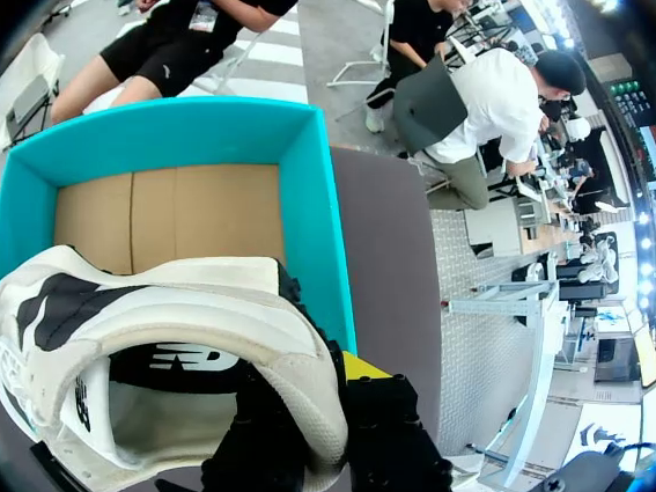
Prompt: If I drew a straight line from the spot at pixel (466, 271) to the spot at pixel (495, 98), how long would it be (feet)? Leave out the unit.
Response: 5.1

Prompt: From where this photo was taken, how far away is the spot at pixel (290, 108) (feet)? Leave out the unit.
Response: 0.7

Prompt: Is the spot at pixel (466, 271) at less than 2 ft from the camera? Answer yes or no.
Response: No.

